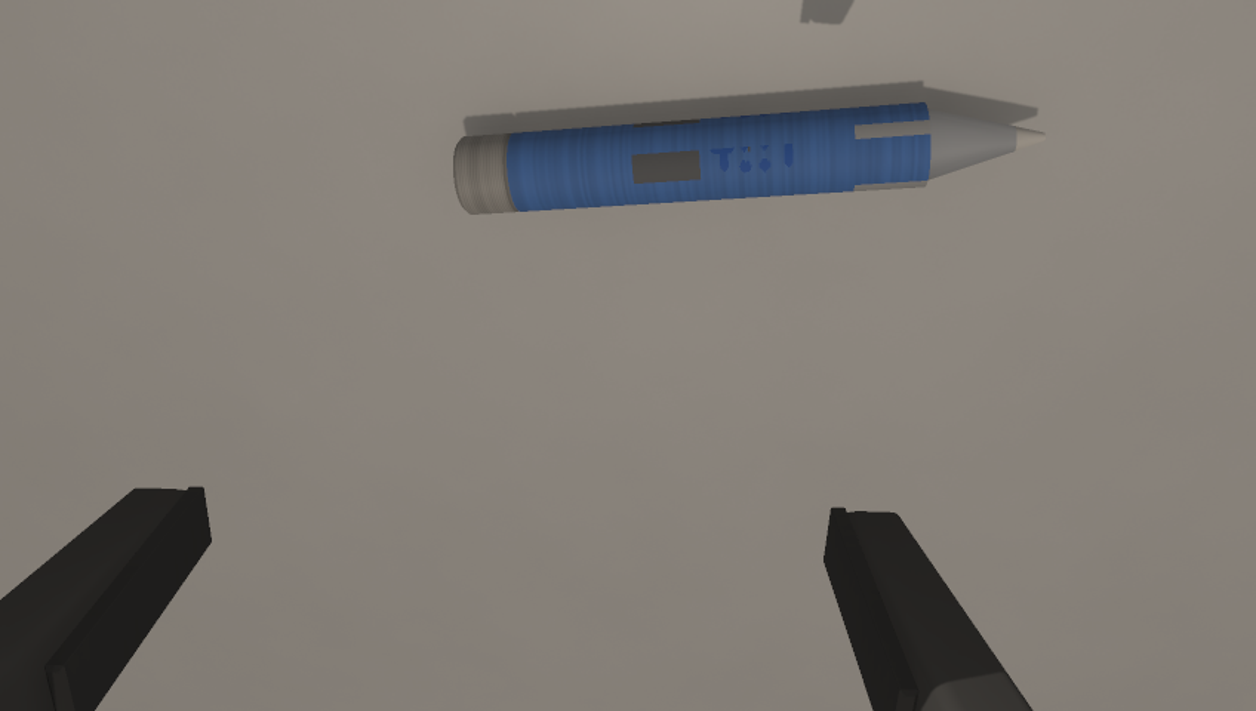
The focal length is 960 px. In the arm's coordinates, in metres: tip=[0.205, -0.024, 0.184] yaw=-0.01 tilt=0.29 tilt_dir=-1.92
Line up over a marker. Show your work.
Marker: pixel (725, 157)
Going straight down, the gripper lands at: (627, 99)
Gap right in the picture ~ 0.024 m
Gap up in the picture ~ -0.004 m
Picture right, in the arm's axes = (cos(yaw), sin(yaw)) = (cos(-0.01), sin(-0.01)) = (1.000, -0.010)
Picture up, in the arm's axes = (-sin(yaw), cos(yaw)) = (0.010, 1.000)
Move = gap right * picture right + gap up * picture up = 0.024 * (1.000, -0.010) + (-0.004) * (0.010, 1.000) = (0.024, -0.004) m
Goal = tip + move = (0.205, -0.024) + (0.024, -0.004) = (0.229, -0.028) m
Distance to move = sqrt(0.024**2 + (-0.004)**2) = 0.024 m
Lined up to begin with (within 0.02 m)? 0.024 >= 0.02, so no
